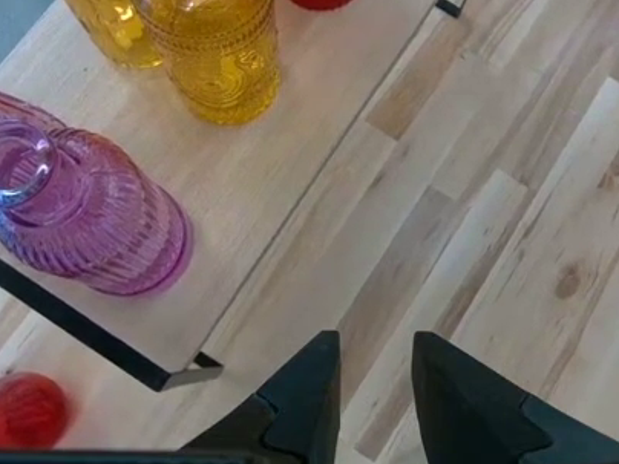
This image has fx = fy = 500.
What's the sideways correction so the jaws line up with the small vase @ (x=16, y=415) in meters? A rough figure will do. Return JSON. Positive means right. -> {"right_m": -0.23}
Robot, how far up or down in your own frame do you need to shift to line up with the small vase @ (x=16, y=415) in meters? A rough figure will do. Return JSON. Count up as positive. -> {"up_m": -0.16}
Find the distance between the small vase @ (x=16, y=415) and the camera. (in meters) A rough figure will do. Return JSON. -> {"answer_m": 0.34}
